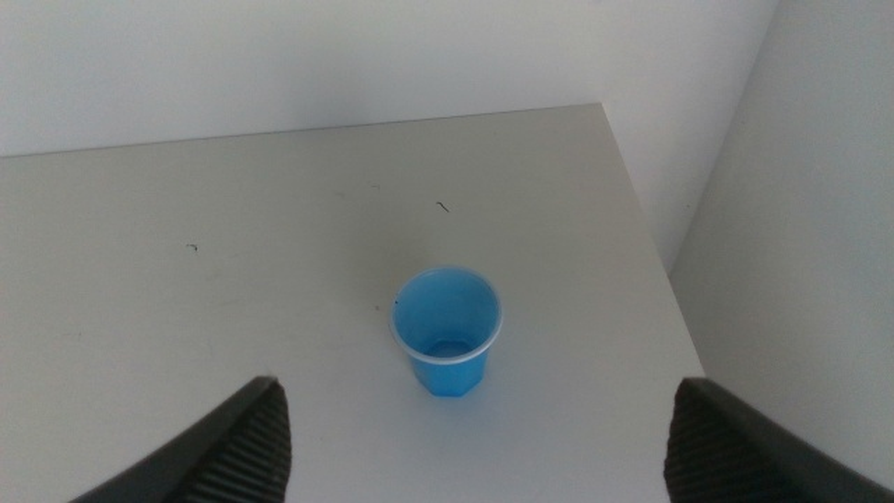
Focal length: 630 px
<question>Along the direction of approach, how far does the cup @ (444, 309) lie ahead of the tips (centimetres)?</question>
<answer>Approximately 30.2 centimetres.</answer>
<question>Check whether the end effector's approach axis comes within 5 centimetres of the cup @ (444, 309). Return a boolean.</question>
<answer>False</answer>
